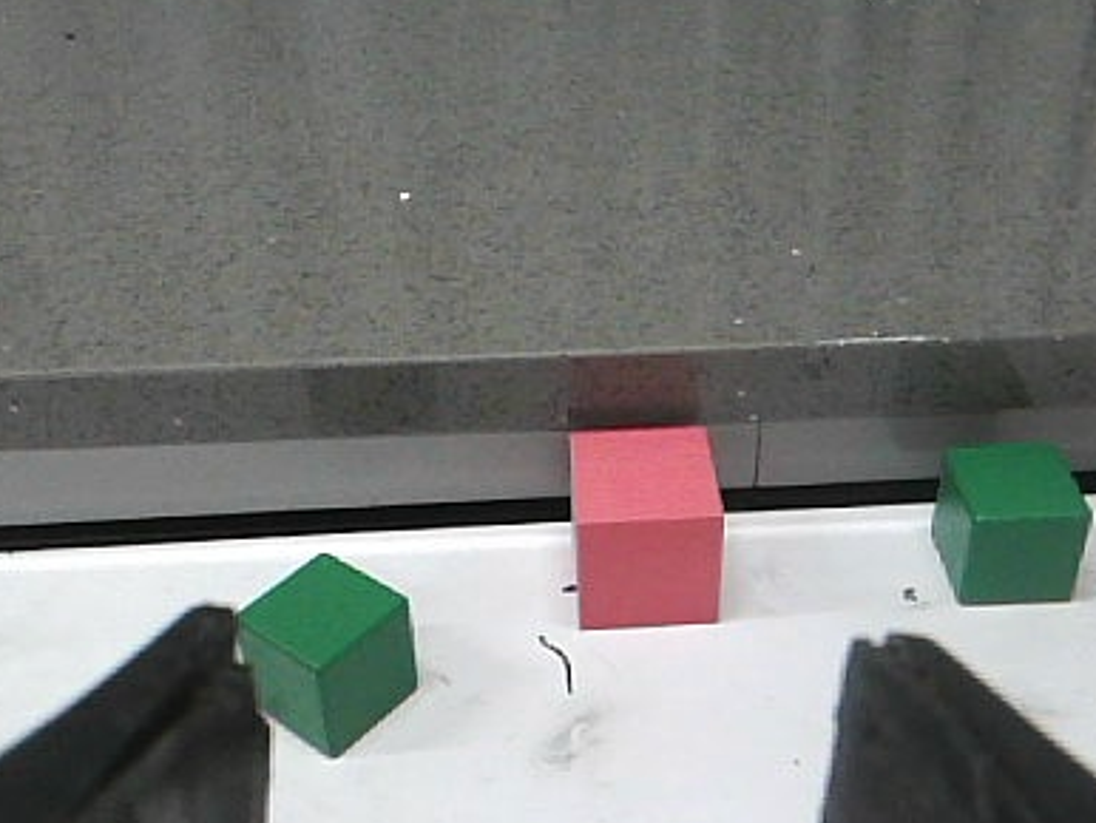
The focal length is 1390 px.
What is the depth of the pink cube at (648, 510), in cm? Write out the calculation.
True size: about 8.1 cm
Opposite edges: (644, 431), (654, 623)
Size in the image = sqrt((654 - 644)^2 + (623 - 431)^2) = 192 px
Distance = focal length * true size / size in the image = 1390 * 8.1 / 192 = 58.6 cm
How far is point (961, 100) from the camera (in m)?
0.786
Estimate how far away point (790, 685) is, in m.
0.556
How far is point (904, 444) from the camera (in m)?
0.627
